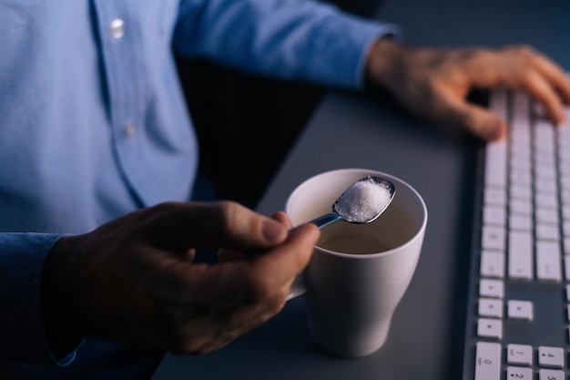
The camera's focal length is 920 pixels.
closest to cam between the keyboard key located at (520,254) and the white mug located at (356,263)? It's the white mug.
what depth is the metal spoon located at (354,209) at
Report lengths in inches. Depth: 21.1 in.
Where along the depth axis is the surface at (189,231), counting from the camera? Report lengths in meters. It's about 0.471 m away.
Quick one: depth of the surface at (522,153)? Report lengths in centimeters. 70.6 cm, roughly.
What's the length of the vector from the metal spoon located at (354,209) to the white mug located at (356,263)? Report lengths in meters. Somewhere around 0.054 m.
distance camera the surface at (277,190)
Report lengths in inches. Its depth is about 26.8 in.
